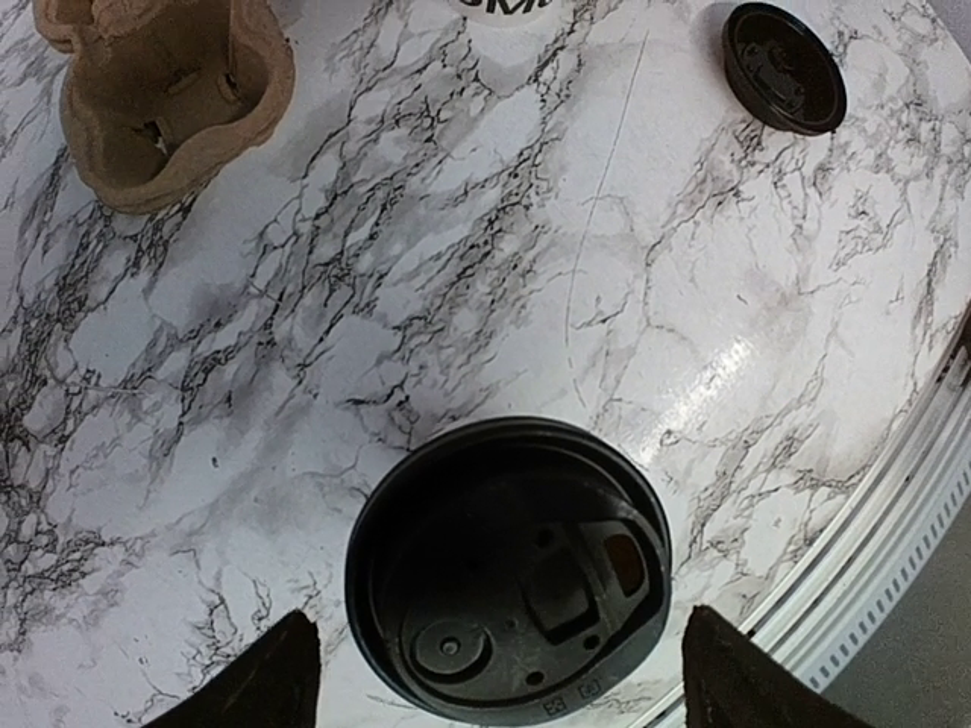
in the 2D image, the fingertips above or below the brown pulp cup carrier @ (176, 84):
Below.
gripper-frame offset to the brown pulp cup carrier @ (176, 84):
Left: 15.9 cm, up: 13.7 cm, forward: 17.1 cm.
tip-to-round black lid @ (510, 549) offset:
Right: 0.3 cm, up: 0.6 cm, forward: 2.1 cm.
